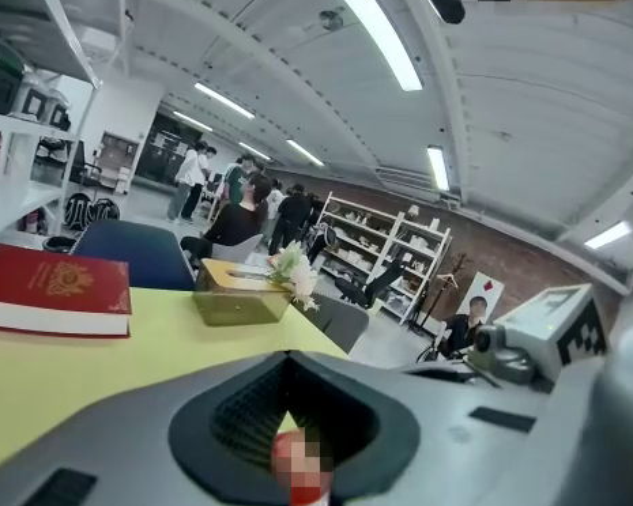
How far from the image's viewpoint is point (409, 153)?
3352mm

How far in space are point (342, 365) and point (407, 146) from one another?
12.735ft

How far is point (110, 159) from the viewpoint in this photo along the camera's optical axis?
2.85 metres

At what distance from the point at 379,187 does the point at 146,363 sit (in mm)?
5227

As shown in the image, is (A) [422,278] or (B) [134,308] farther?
(A) [422,278]

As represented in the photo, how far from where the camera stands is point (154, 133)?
3750 mm

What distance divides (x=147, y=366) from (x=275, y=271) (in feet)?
1.09

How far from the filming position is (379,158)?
4124 millimetres

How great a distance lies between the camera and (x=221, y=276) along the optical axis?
1.227 ft

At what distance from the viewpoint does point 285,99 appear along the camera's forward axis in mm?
3033

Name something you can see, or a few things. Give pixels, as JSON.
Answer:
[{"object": "apple", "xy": [298, 449]}]

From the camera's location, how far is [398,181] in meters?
4.16

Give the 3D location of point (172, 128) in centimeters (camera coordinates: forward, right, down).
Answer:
(401.6, -360.5, -328.6)

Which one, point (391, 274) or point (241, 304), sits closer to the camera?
point (241, 304)

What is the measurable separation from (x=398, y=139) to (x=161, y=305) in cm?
377.6

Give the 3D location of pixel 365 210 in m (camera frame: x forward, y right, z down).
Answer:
(4.762, 1.147, -0.988)

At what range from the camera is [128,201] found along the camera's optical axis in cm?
303.8
